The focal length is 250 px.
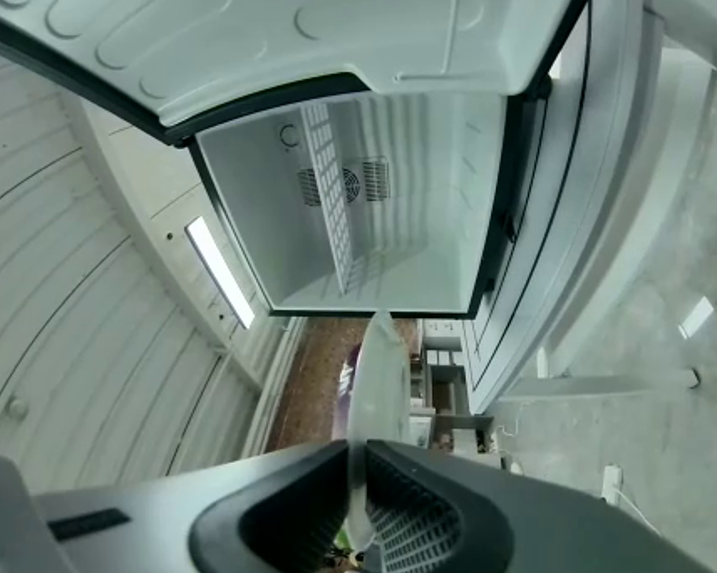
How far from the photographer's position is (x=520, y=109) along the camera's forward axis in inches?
9.95

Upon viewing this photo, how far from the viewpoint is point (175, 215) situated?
80.02 inches

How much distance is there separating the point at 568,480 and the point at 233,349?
9.972 feet

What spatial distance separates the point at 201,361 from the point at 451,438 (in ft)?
9.14

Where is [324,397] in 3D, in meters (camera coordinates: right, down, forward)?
(-0.455, 1.443, 3.072)

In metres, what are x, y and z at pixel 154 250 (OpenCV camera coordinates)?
(-1.550, -0.319, 1.658)

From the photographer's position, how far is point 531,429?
55.76 inches

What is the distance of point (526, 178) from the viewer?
1.028ft

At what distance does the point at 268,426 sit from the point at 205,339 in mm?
1276

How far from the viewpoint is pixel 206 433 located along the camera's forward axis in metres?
2.16

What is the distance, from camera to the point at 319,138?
39.4 cm

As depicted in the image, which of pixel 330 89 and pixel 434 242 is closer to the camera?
pixel 330 89

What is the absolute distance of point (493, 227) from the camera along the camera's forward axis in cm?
36.8

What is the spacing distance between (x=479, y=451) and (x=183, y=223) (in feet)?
12.29

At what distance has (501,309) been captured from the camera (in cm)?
42.8

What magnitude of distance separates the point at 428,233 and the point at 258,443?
293.3 centimetres

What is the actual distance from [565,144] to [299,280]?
56.1cm

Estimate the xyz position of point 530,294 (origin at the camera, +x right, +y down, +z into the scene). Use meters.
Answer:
(0.247, 0.005, 0.325)

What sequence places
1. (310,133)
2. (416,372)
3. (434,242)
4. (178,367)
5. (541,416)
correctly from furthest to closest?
(416,372) → (178,367) → (541,416) → (434,242) → (310,133)

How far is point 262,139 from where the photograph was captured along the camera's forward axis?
46.2 cm

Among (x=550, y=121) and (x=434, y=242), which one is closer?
(x=550, y=121)

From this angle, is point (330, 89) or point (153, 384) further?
point (153, 384)

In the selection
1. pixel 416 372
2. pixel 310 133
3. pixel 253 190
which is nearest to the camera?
pixel 310 133
